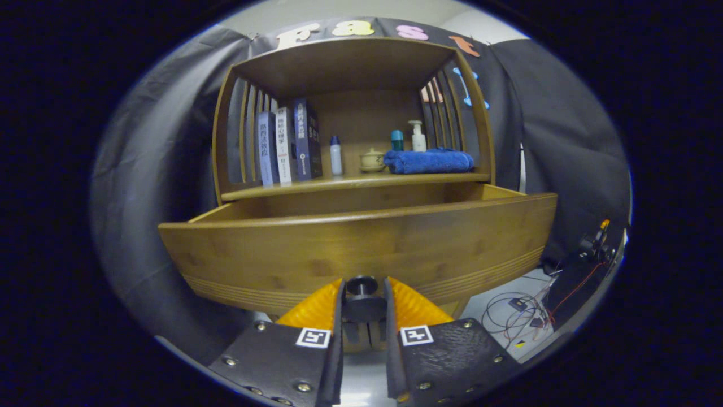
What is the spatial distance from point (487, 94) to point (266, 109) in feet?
3.380

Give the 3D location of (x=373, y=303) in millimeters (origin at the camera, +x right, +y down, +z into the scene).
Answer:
(6, 72, 111)

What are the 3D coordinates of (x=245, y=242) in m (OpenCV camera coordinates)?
(-0.110, 0.033, 0.143)

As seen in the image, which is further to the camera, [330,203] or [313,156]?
[313,156]

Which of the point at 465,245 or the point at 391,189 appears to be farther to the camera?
the point at 391,189

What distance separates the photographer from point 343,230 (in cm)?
14.3

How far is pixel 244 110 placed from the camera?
33.8cm

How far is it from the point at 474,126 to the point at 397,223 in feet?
2.726

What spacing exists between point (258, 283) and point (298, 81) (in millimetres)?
618

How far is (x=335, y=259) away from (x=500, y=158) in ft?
3.217

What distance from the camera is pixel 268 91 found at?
0.418 metres

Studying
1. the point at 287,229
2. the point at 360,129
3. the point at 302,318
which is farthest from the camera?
the point at 360,129

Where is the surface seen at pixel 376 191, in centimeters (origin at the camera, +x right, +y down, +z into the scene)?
(2.6, -4.9, 40.0)

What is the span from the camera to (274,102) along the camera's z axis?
0.506m

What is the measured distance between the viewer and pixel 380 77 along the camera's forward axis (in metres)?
0.447

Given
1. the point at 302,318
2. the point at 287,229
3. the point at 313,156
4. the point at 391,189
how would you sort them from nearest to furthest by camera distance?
the point at 302,318 < the point at 287,229 < the point at 391,189 < the point at 313,156

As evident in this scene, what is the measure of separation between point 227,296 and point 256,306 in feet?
0.146

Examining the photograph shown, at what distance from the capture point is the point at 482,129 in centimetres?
28.3

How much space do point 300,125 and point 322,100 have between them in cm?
23.1

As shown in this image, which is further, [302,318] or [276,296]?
[276,296]

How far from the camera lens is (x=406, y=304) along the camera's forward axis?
0.099 m

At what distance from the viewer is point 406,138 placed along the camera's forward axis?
60.6 centimetres

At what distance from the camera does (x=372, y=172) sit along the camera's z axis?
503 mm
